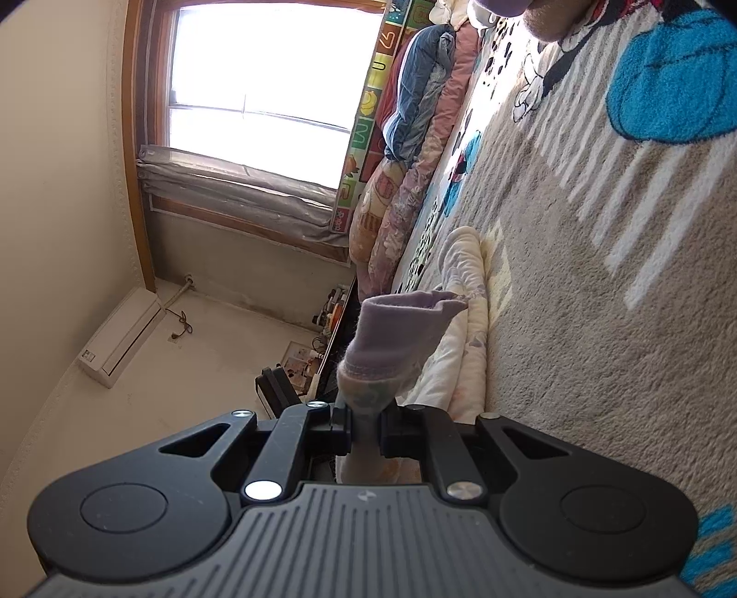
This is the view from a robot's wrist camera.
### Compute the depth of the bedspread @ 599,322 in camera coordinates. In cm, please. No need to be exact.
12 cm

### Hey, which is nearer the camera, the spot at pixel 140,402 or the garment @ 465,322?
the garment @ 465,322

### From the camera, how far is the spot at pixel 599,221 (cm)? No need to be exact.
14 cm

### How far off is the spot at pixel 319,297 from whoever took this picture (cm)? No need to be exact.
243 cm

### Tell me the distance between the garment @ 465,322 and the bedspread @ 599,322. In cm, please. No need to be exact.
14 cm

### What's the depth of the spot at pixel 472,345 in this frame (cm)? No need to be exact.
24 cm

